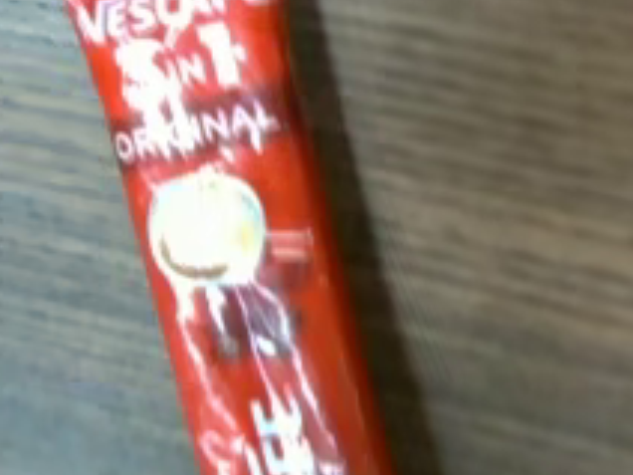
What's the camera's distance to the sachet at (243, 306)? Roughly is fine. 14 centimetres
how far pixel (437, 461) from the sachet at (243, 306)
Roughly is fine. 4 centimetres
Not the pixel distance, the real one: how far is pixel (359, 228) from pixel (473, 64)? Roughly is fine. 3 centimetres
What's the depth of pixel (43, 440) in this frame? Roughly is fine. 17 centimetres
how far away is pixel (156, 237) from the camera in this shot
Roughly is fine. 14 centimetres
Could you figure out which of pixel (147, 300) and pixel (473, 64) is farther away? pixel (147, 300)
